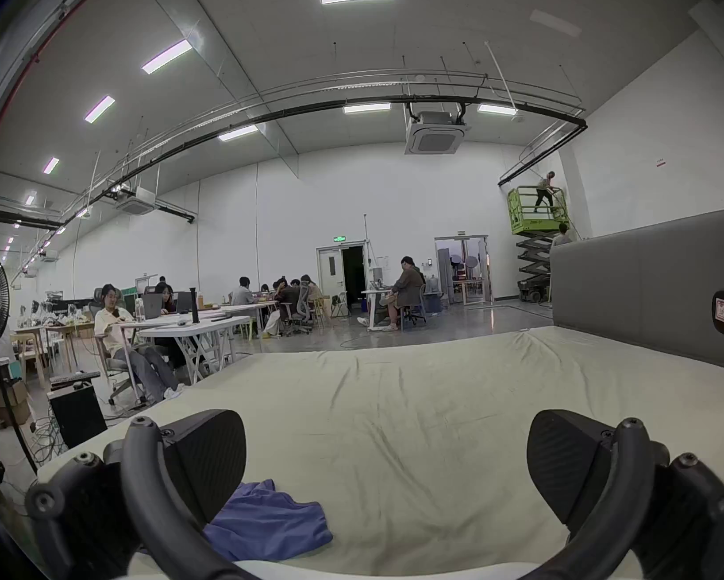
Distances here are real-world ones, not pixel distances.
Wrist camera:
Between pixel (x=393, y=299) and pixel (x=164, y=346), the distance is 3.5 meters.
The estimated distance from pixel (x=363, y=99) to pixel (x=373, y=106) is 2.4 meters.
The depth of pixel (x=373, y=106) is 5.1 meters.
